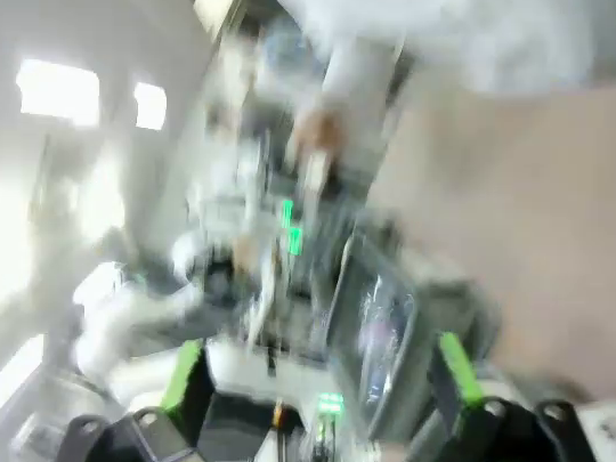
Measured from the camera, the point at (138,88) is 332 centimetres away.
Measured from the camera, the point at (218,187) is 251 centimetres away.
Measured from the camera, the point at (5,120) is 181 centimetres away.
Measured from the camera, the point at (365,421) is 52 centimetres away.
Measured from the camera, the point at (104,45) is 248 centimetres away.
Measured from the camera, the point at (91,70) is 248 centimetres away.
